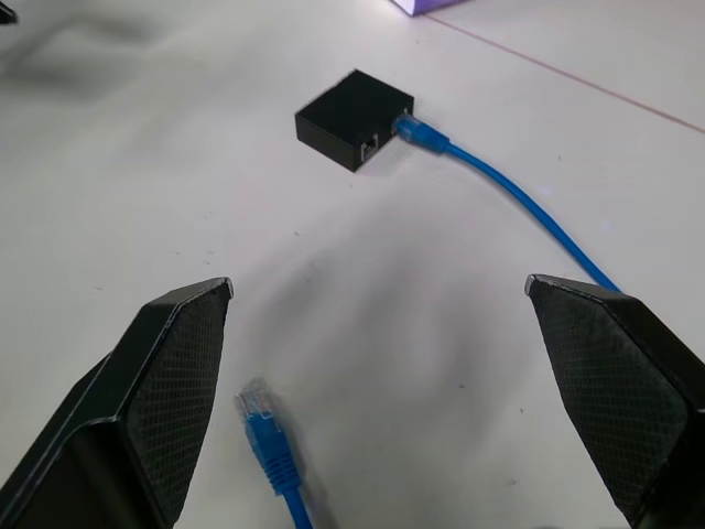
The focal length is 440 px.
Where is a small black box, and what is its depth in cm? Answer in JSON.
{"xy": [346, 123], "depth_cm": 22.7}
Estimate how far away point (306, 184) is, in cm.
22.6
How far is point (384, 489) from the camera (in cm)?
14.6
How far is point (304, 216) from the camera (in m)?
0.214
